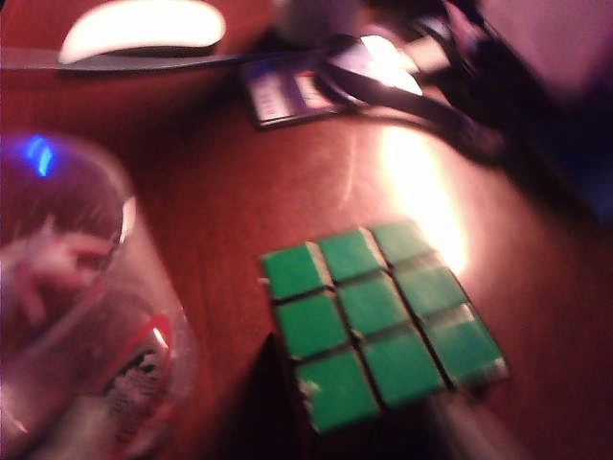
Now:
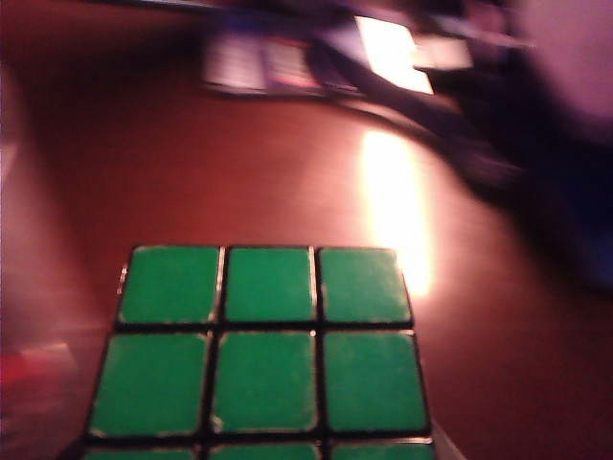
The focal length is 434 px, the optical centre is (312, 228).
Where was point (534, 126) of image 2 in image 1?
[515, 100]
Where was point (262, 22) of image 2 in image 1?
[278, 63]
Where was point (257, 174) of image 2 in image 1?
[308, 182]
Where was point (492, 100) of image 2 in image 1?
[477, 86]
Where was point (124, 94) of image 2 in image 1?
[190, 143]
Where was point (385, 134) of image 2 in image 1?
[397, 131]
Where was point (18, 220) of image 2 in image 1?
[149, 249]
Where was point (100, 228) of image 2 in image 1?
[208, 243]
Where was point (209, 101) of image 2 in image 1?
[255, 134]
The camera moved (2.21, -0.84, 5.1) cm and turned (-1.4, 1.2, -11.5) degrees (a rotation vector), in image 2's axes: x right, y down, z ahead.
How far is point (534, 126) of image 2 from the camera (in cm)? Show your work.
Match in image 1: (515, 100)
Lens distortion: small
With the camera's turn undone = (515, 100) rotated by (1.4, -1.2, 11.5) degrees = (528, 132)
Shift in x = 528 - 534 = -6 px, too small to triangulate
Estimated depth ≈ 20.9 cm
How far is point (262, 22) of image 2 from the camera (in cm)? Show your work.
Match in image 1: (278, 63)
Lens distortion: small
With the camera's turn undone = (278, 63) rotated by (1.4, -1.2, 11.5) degrees = (304, 46)
Shift in x = 304 - 262 = 42 px
Pixels from centre = 304 - 312 = -8 px
Depth = (focal length × move right - pixels from centre × move ahead) / shift = (434 × 2.21 - (-8) × 5.1) / 42 = (959.14 - (-40.8)) / 42 = 999.94 / 42 = 23.8 cm
